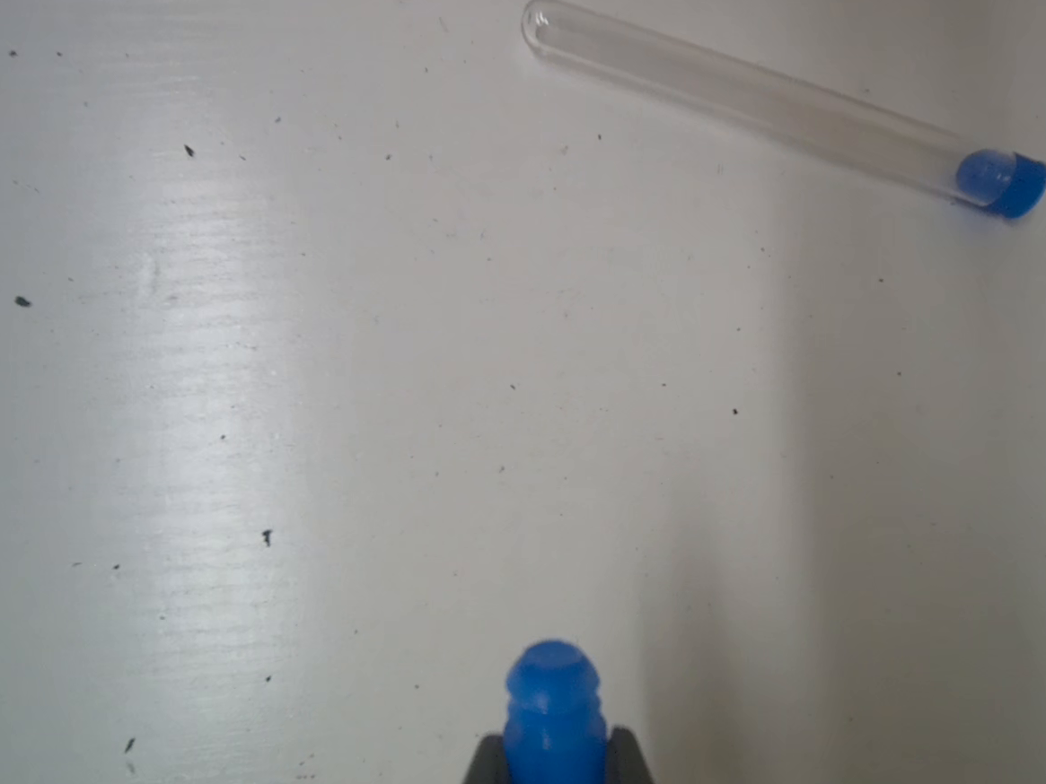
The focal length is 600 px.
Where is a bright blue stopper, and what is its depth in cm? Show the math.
Pixel: (550, 740)
Edges: (503, 738), (608, 738)
Size in the image = 608 - 503 = 105 px
Real size: about 1.5 cm
Distance = focal length * real size / size in the image = 600 * 1.5 / 105 = 8.6 cm
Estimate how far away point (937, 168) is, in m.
0.196
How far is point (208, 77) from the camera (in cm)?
17.3
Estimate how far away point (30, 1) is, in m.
0.169
